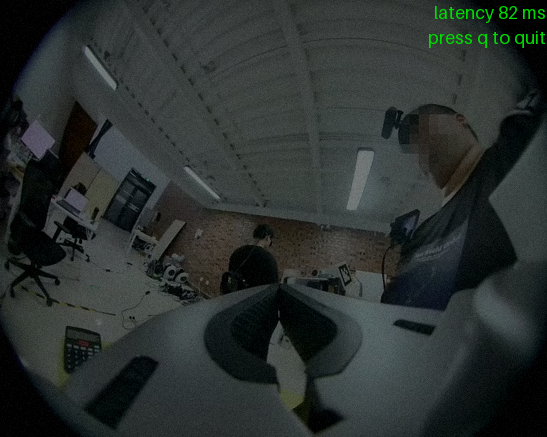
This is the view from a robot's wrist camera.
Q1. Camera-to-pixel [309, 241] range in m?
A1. 2.69

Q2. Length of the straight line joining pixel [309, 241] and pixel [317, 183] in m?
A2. 1.23

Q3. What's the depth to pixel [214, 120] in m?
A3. 1.65

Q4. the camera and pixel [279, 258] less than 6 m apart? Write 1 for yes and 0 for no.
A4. 1

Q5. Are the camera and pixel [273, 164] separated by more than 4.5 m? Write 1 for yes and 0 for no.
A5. 0

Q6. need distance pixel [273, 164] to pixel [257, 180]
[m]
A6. 0.71

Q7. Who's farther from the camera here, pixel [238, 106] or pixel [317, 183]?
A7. pixel [317, 183]

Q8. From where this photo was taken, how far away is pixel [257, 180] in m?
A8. 2.84

